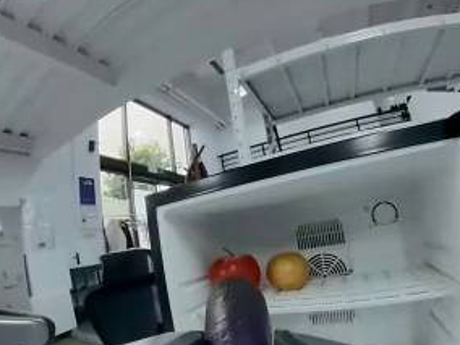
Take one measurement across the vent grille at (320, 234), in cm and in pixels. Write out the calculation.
Physical size: about 8.4 cm
Edge pixels: (297, 238), (342, 231)
Size in the image = sqrt((342 - 297)^2 + (238 - 231)^2) = 46 px
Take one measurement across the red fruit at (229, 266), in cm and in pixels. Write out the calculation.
Physical size: about 7.4 cm
Edge pixels: (211, 266), (260, 268)
Size in the image = sqrt((260 - 211)^2 + (268 - 266)^2) = 49 px
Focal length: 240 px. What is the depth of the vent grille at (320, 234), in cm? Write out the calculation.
Distance = focal length * physical size / size in the image = 240 * 8.4 / 46 = 43.8 cm
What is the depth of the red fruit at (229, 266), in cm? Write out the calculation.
Distance = focal length * physical size / size in the image = 240 * 7.4 / 49 = 36.2 cm
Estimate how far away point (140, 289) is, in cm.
106.9
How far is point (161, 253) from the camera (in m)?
0.325
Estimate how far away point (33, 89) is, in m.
1.861
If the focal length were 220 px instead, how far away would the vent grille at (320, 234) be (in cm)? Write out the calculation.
Distance = focal length * physical size / size in the image = 220 * 8.4 / 46 = 40.2 cm
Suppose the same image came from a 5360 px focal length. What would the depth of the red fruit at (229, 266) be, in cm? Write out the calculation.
Distance = focal length * physical size / size in the image = 5360 * 7.4 / 49 = 809.5 cm
